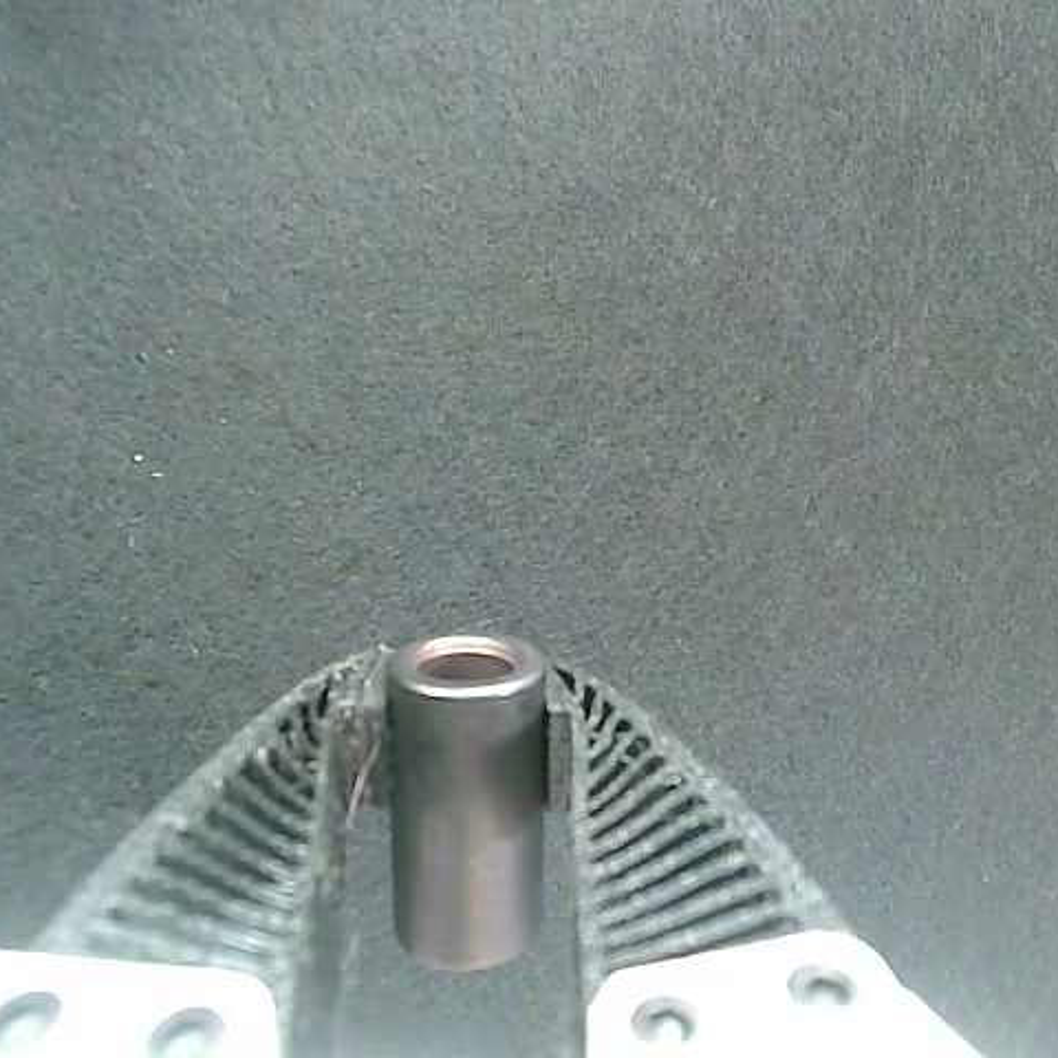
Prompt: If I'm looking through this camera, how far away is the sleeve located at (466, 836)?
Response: 122 mm

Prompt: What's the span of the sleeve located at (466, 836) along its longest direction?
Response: 42 mm

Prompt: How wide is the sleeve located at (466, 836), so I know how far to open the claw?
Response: 20 mm

